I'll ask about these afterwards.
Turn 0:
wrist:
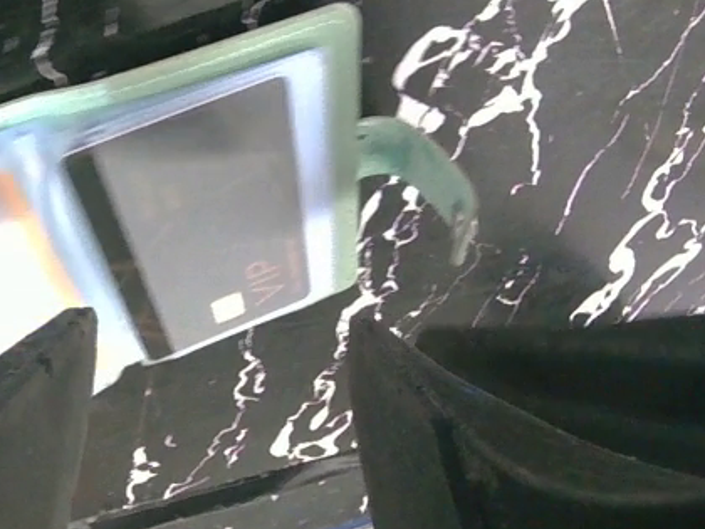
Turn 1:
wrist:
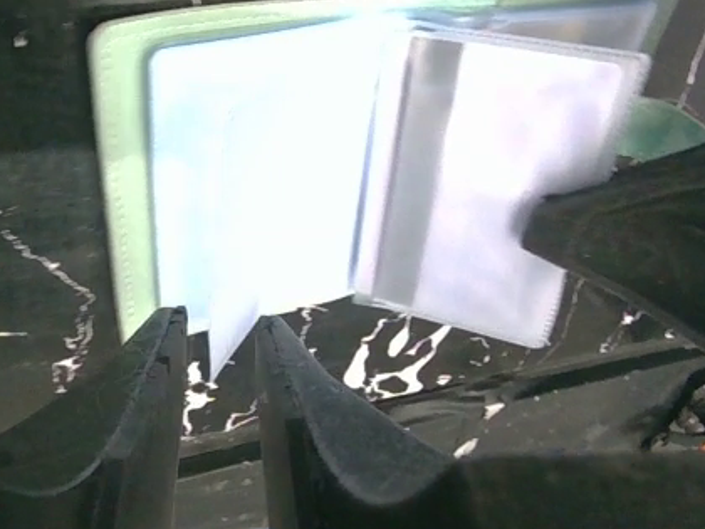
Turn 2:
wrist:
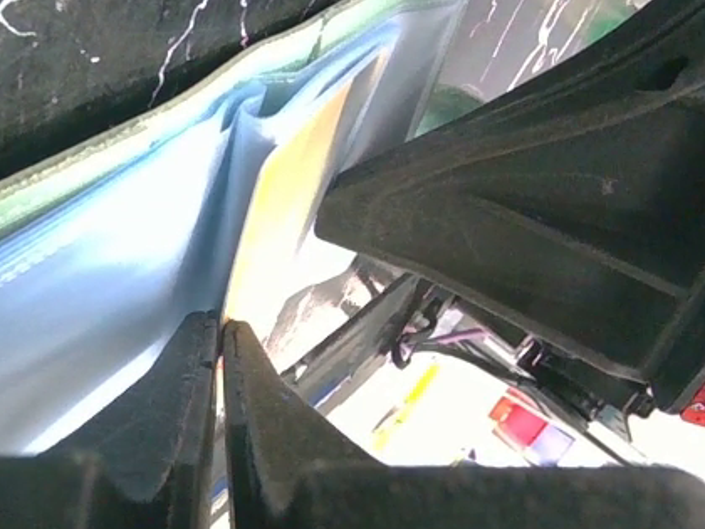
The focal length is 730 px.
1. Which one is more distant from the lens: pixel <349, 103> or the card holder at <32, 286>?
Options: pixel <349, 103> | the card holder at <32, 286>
pixel <349, 103>
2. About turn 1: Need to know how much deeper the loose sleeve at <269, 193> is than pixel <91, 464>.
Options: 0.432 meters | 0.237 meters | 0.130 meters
0.130 meters
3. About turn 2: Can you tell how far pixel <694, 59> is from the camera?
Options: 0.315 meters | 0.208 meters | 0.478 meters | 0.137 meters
0.137 meters
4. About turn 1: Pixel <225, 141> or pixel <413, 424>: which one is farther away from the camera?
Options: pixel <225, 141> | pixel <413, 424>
pixel <413, 424>
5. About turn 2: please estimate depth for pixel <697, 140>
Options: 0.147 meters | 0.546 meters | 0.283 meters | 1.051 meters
0.147 meters
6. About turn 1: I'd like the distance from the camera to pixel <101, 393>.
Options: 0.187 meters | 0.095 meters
0.095 meters
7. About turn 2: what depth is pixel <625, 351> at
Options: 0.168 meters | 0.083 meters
0.168 meters
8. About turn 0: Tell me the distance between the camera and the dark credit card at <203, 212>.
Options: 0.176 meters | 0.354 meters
0.176 meters
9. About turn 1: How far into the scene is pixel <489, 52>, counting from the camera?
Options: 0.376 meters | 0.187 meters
0.187 meters
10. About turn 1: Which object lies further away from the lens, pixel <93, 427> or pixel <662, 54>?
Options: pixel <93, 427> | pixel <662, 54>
pixel <662, 54>
